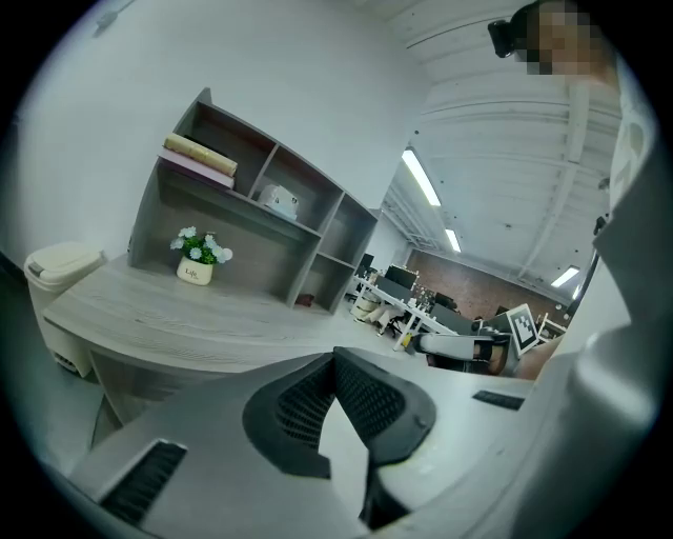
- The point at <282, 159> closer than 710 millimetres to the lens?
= yes
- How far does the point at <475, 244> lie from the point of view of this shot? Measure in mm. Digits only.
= 3676
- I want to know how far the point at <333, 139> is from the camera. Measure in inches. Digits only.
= 25.2
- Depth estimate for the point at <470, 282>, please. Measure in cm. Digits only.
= 460.9
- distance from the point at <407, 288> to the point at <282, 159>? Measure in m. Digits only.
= 2.797
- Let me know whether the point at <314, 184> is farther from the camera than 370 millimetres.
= yes
